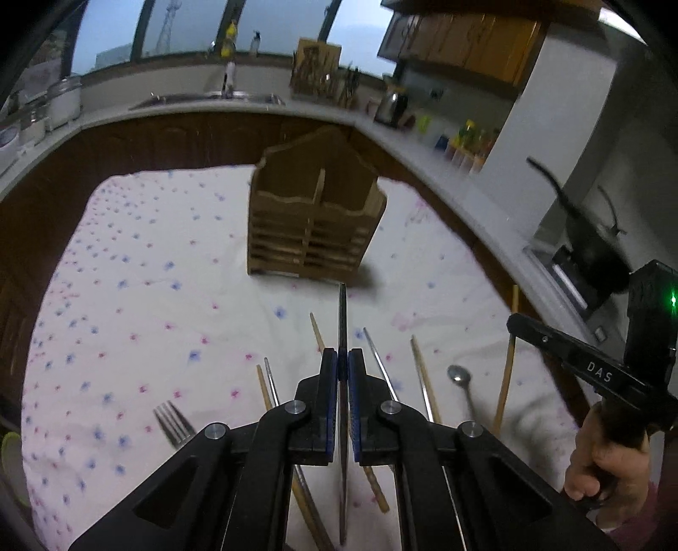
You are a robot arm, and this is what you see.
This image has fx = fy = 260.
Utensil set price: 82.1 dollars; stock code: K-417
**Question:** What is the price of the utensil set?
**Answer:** 82.1 dollars

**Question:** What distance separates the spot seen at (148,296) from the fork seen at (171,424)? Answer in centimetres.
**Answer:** 16.1cm

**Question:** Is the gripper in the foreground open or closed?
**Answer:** Nearly closed

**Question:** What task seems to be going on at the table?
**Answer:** Picking up and sorting utensils

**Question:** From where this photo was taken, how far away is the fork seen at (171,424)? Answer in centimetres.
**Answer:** 17.4cm

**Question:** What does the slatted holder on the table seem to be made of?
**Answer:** Wood

